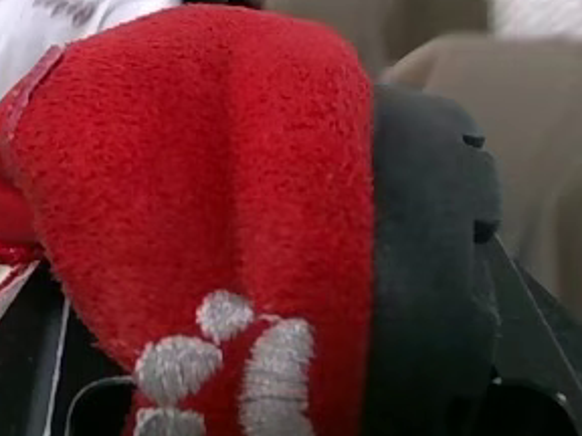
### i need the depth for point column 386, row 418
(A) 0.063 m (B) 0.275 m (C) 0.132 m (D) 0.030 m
A

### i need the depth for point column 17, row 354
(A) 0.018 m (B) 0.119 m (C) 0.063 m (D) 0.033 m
C

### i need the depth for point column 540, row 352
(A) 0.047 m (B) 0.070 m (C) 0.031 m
B

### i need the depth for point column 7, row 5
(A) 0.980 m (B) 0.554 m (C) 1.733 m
A

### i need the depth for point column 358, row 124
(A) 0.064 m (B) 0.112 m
A

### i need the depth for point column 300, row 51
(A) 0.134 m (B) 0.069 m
B

